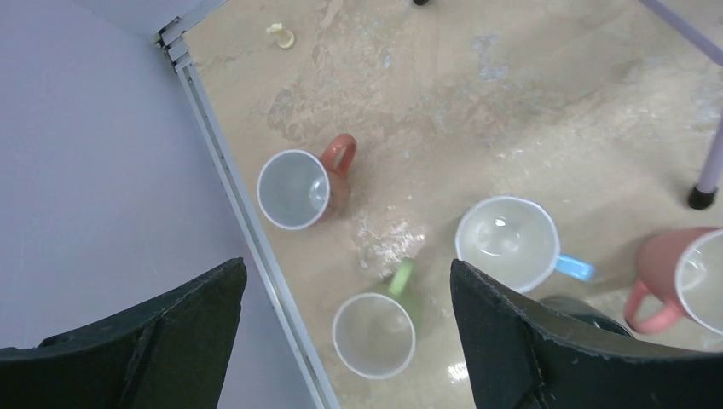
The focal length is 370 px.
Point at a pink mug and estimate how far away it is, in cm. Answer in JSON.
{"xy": [681, 255], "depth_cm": 27.9}
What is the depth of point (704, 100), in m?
0.36
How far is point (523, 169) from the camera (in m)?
0.41
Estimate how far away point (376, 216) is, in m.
0.45
